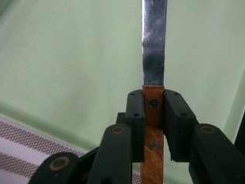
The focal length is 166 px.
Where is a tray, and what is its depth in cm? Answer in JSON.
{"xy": [73, 57], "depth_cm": 16.1}
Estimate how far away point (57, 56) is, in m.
0.157
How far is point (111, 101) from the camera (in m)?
0.167
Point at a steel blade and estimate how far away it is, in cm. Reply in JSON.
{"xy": [154, 46], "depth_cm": 9.1}
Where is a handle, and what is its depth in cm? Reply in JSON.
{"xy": [153, 115], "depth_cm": 9.7}
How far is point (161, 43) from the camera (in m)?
0.091
